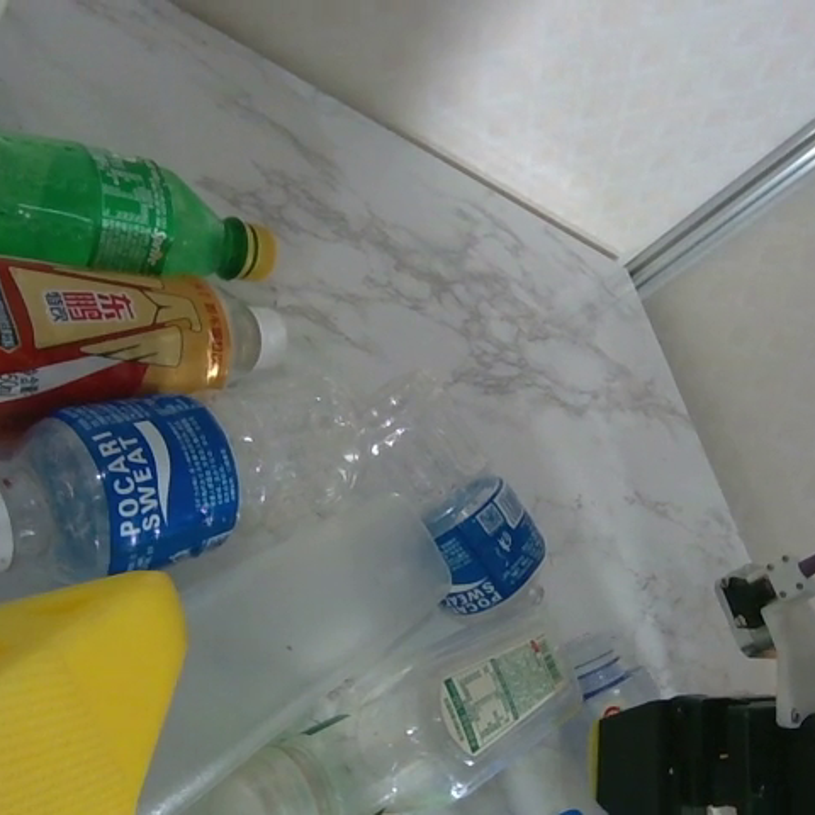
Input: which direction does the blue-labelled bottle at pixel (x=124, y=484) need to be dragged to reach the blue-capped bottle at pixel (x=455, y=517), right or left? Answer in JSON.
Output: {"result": "right"}
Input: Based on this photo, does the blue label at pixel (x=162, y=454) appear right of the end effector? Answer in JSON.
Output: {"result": false}
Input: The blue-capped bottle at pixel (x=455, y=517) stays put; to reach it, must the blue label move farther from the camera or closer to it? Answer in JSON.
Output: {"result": "farther"}
